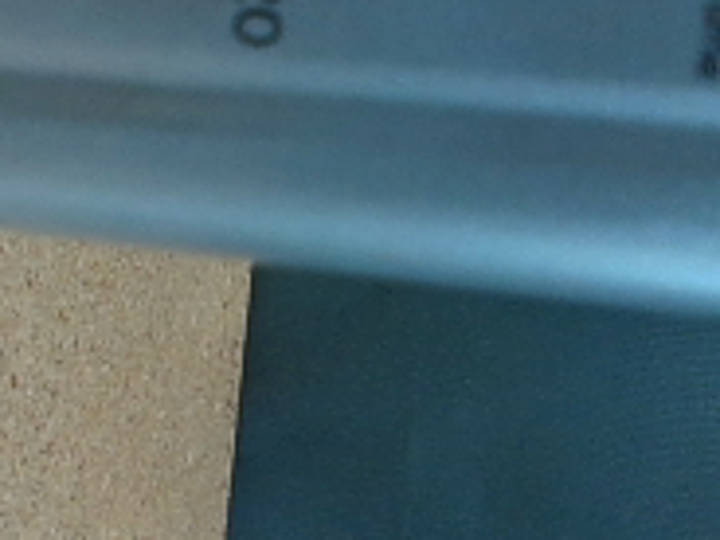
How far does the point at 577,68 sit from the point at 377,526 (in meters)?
0.391

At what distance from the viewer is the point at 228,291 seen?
0.422 metres

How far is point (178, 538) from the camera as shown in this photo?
1.324 feet

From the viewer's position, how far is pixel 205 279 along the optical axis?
1.305 ft

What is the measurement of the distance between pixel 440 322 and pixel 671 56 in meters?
0.368

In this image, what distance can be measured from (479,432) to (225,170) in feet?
1.213

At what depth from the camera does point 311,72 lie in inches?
2.54

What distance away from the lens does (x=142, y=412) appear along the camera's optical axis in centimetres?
36.0

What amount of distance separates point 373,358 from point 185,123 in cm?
37.3

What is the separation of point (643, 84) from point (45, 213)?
0.034 m

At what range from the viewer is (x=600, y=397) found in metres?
0.414

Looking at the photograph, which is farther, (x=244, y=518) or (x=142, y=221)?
(x=244, y=518)

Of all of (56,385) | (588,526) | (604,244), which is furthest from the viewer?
(588,526)

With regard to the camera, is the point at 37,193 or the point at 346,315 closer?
the point at 37,193

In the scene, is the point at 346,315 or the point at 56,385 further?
the point at 346,315

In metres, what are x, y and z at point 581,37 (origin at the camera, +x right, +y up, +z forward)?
(0.011, 0.012, 0.063)

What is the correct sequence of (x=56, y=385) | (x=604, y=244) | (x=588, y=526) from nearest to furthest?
(x=604, y=244), (x=56, y=385), (x=588, y=526)

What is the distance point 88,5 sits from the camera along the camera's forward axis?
2.61 inches

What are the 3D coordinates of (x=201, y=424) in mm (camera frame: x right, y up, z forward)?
(-55, -53, 411)

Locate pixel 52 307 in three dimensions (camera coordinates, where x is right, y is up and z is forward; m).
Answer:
(-0.076, -0.009, 0.293)

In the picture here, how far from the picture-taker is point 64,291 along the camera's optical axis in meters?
0.298

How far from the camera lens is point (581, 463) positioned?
417 mm
